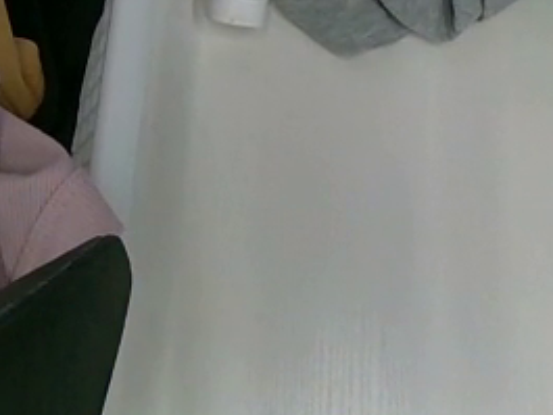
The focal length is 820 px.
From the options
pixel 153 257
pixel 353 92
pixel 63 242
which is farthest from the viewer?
pixel 353 92

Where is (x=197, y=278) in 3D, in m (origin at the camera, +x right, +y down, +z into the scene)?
(-0.036, 0.032, 0.388)

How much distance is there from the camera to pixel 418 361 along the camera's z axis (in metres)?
0.40

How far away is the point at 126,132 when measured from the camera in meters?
0.29

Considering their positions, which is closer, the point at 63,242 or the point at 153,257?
the point at 63,242

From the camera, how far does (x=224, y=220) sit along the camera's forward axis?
0.40 metres

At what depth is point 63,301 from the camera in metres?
0.12

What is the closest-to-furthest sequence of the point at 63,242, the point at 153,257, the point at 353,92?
the point at 63,242, the point at 153,257, the point at 353,92

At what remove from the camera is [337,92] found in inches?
16.40

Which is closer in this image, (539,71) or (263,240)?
(263,240)

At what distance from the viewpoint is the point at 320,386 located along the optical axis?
1.268 feet

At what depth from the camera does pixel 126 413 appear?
1.221 feet

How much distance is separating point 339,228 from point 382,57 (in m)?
0.10

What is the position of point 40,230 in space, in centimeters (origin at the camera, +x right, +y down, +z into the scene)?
(-7.3, 0.7, 26.7)

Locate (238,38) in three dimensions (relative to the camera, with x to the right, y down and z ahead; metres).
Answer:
(-0.018, -0.086, 0.414)

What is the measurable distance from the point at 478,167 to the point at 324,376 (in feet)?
0.44

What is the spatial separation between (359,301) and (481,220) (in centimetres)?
7.8

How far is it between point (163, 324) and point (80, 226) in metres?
0.12

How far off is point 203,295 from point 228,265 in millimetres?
18

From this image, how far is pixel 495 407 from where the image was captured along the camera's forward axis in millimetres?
397

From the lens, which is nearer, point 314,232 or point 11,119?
point 11,119

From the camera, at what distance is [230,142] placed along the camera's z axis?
403 millimetres

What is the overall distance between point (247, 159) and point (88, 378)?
0.902ft
